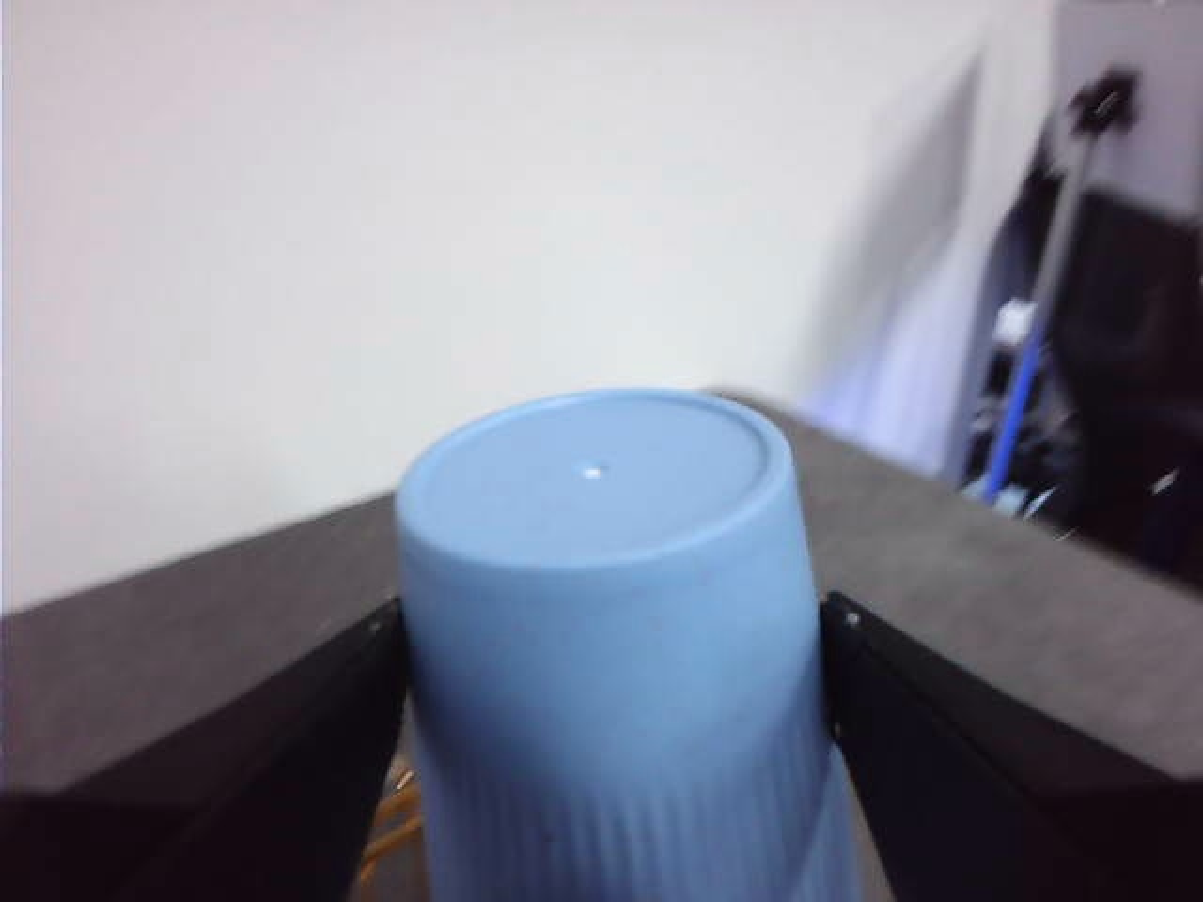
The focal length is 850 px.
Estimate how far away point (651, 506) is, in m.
0.11
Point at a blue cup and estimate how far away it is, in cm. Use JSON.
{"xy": [624, 743], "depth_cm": 10.2}
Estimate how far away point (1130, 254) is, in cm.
118.5
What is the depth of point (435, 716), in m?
0.12
